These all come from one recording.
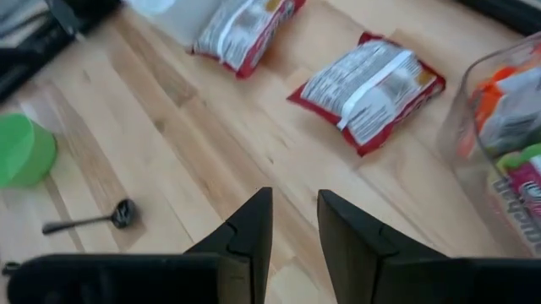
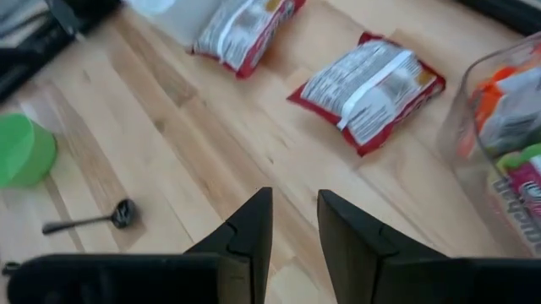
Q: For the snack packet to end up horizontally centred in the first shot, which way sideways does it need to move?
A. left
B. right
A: A
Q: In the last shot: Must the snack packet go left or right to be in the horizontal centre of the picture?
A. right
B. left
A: B
